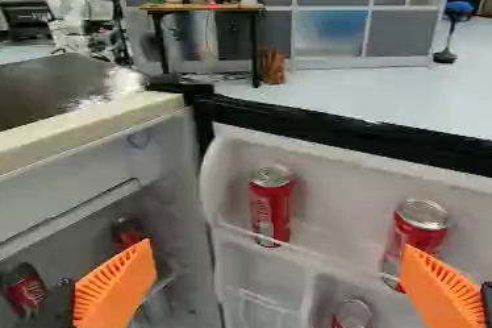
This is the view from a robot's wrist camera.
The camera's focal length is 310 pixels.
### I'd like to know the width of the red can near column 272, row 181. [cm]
Approximately 5.1 centimetres.

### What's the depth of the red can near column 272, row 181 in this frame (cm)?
Close to 38.6 centimetres.

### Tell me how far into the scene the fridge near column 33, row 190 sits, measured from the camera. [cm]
Maybe 39.6 centimetres.

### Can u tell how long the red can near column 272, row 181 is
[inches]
3.6 inches end to end.

